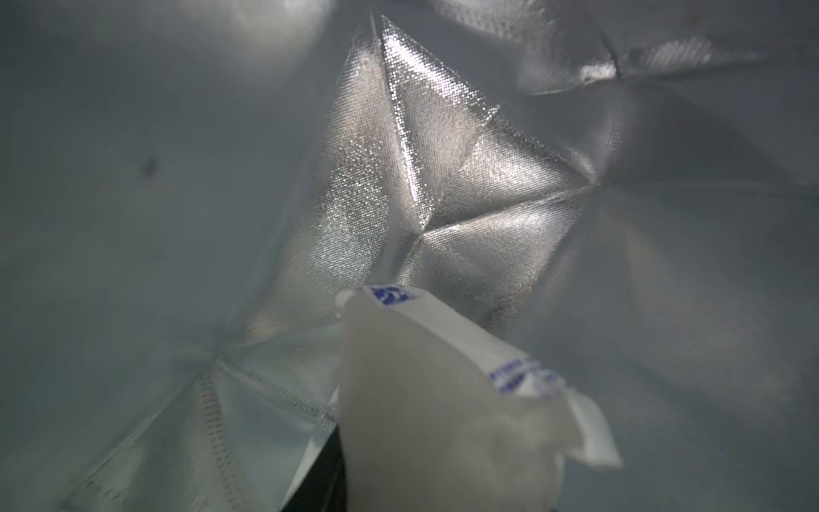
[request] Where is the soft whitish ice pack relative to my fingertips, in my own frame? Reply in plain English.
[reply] Approximately 1 inch right, 1 inch up and 1 inch back.
